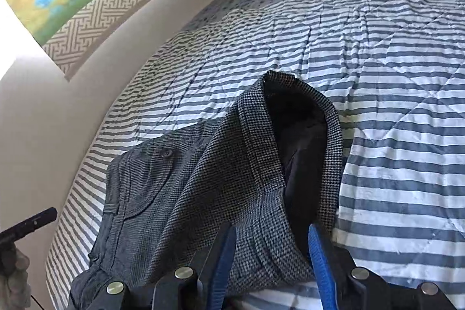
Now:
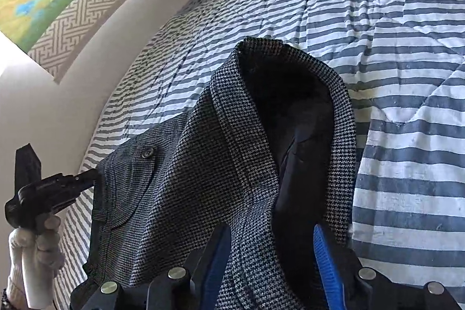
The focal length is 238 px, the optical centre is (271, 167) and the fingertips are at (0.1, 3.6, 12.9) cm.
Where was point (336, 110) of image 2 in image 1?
[329, 129]
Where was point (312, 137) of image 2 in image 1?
[311, 147]
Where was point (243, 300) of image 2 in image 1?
[262, 257]
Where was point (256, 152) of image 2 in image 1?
[268, 156]
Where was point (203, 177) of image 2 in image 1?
[226, 173]
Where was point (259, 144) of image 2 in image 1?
[271, 151]
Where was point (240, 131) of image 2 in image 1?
[258, 139]
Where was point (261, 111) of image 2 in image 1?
[274, 126]
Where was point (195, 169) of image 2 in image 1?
[221, 165]
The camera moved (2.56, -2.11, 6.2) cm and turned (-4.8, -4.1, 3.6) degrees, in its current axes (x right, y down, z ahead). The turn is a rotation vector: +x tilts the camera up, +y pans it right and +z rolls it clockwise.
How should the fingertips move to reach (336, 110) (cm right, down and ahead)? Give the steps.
In image 1: (329, 129)
Lens distortion: small
Without the rotation = (329, 129) rotated by (4.8, 4.1, -3.6) degrees = (345, 103)
Disparity in x = 345 - 336 = 9 px, too small to triangulate
Depth by eye: about 16.8 cm
Right of the camera: about 4.8 cm
Down from the camera: about -4.3 cm
Offset = (right, down, depth) - fingertips = (4.8, -4.3, 16.8) - (0.1, 3.6, 12.9) = (4.7, -7.9, 3.9) cm
Between the fingers? no
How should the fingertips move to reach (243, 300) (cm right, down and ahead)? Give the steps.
In image 1: (262, 257)
Lens distortion: too large to triangulate
Depth by eye: about 12.0 cm
Right of the camera: about -1.6 cm
Down from the camera: about 7.6 cm
Offset = (right, down, depth) - fingertips = (-1.6, 7.6, 12.0) - (0.1, 3.6, 12.9) = (-1.7, 4.0, -0.9) cm
Between the fingers? no
